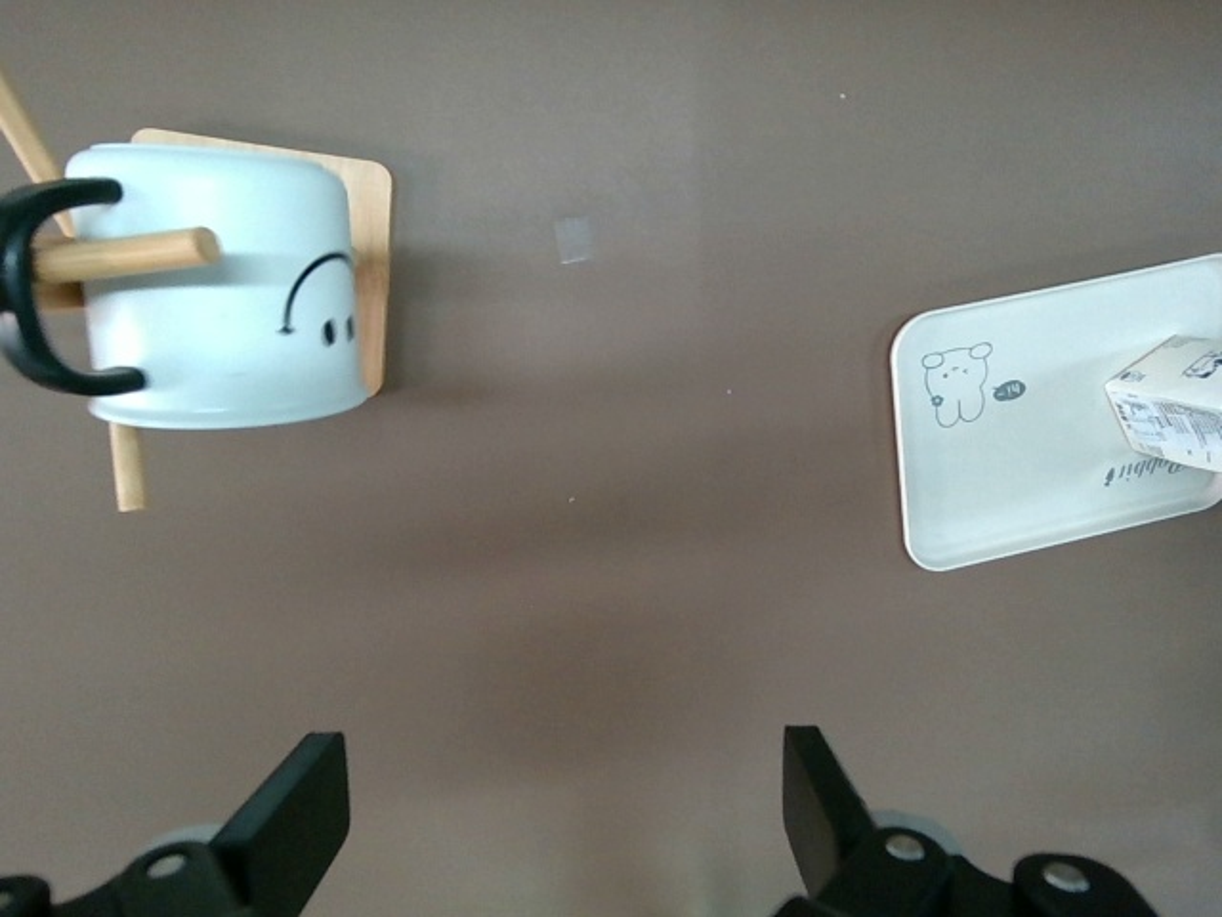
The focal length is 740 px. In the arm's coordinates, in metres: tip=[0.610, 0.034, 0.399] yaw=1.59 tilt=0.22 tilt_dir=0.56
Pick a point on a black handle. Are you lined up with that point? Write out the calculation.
Black handle: pixel (31, 205)
Where the gripper would land: (538, 402)
Offset right in the picture ≈ -0.142 m
Offset up in the picture ≈ 0.122 m
Picture right, in the arm's axes = (cos(yaw), sin(yaw)) = (cos(1.59), sin(1.59)) = (-0.019, 1.000)
Picture up, in the arm's axes = (-sin(yaw), cos(yaw)) = (-1.000, -0.019)
Move = offset right × picture right + offset up × picture up = -0.142 × (-0.019, 1.000) + 0.122 × (-1.000, -0.019) = (-0.119, -0.144) m
New position = tip + move = (0.610, 0.034) + (-0.119, -0.144) = (0.491, -0.110) m
Distance to move = √((-0.119)² + (-0.144)²) = 0.187 m
Lined up (within 0.02 m)? 0.187 ≥ 0.02, so no
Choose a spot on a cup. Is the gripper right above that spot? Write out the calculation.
Cup: pixel (243, 339)
Where the gripper would land: (538, 402)
Offset right in the picture ≈ -0.098 m
Offset up in the picture ≈ 0.081 m
Picture right, in the arm's axes = (cos(yaw), sin(yaw)) = (cos(1.59), sin(1.59)) = (-0.019, 1.000)
Picture up, in the arm's axes = (-sin(yaw), cos(yaw)) = (-1.000, -0.019)
Move = offset right × picture right + offset up × picture up = -0.098 × (-0.019, 1.000) + 0.081 × (-1.000, -0.019) = (-0.079, -0.100) m
New position = tip + move = (0.610, 0.034) + (-0.079, -0.100) = (0.531, -0.066) m
Distance to move = √((-0.079)² + (-0.100)²) = 0.127 m
Lined up (within 0.02 m)? 0.127 ≥ 0.02, so no
